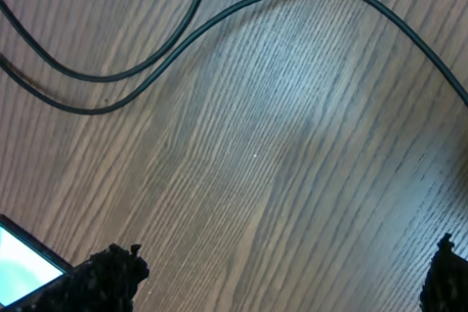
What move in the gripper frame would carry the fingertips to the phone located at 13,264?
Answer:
left 24.8 centimeters; down 15.4 centimeters; forward 15.4 centimeters
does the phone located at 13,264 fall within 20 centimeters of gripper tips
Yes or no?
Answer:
no
